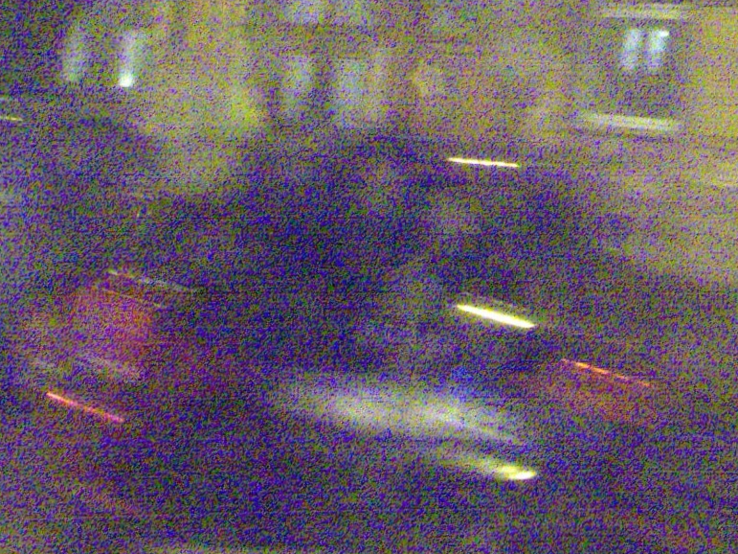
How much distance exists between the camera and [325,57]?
52.9 ft

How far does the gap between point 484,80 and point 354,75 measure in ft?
8.15

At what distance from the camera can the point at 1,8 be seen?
18.4 meters

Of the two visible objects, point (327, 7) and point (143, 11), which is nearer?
point (327, 7)

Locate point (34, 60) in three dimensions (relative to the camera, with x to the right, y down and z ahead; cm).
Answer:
(-640, -412, 1980)

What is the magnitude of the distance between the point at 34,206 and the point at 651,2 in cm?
946

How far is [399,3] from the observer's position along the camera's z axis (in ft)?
48.2

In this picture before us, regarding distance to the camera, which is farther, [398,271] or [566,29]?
[566,29]

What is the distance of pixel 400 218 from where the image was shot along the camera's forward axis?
2769 millimetres

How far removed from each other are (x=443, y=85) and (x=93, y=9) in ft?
28.2

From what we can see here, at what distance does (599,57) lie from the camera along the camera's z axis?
1365 centimetres

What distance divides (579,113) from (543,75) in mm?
754

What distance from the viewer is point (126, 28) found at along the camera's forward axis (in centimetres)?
1979

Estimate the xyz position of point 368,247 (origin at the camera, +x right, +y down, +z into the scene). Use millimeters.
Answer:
(6, -82, 2769)

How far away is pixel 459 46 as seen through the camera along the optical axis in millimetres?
14316

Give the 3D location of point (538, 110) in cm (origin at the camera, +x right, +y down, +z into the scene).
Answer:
(238, -224, 1302)

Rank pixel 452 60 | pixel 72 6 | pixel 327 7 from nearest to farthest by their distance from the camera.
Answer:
pixel 452 60 → pixel 327 7 → pixel 72 6

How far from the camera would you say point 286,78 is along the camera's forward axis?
55.4 feet

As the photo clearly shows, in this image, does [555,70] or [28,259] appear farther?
[555,70]

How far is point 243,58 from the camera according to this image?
56.0ft

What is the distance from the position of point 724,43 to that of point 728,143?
1.22 m

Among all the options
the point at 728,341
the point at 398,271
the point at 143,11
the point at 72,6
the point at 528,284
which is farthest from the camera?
the point at 72,6

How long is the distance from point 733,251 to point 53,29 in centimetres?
1413
